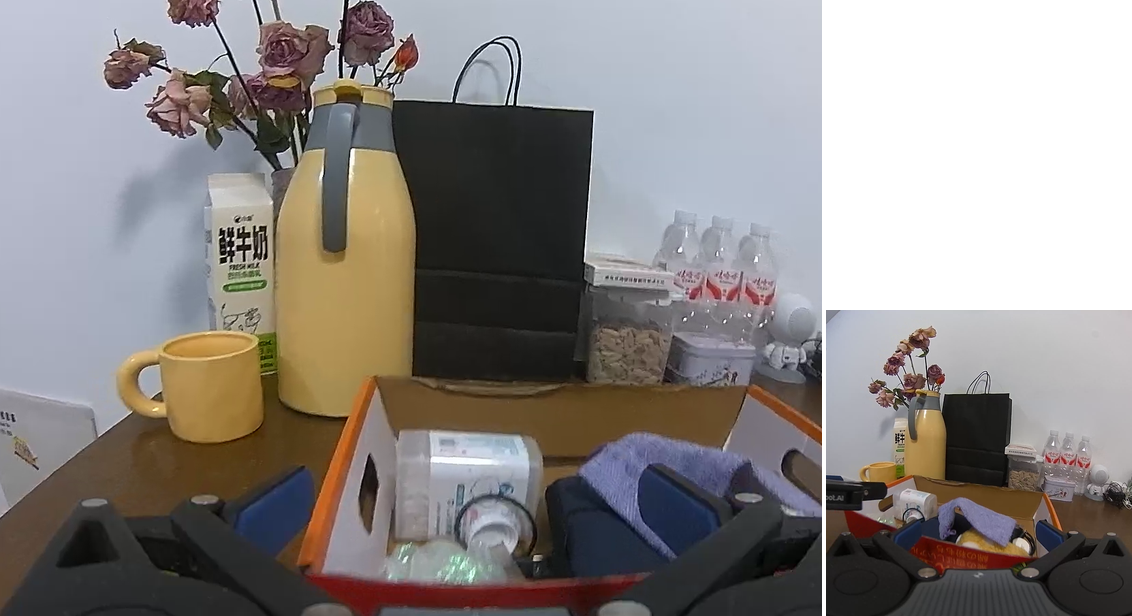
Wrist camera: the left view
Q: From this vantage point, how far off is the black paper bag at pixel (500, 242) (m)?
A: I'd estimate 0.574 m.
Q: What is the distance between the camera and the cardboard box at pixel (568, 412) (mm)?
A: 397 mm from the camera.
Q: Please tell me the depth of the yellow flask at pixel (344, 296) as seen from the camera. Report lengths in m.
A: It's about 0.436 m away.
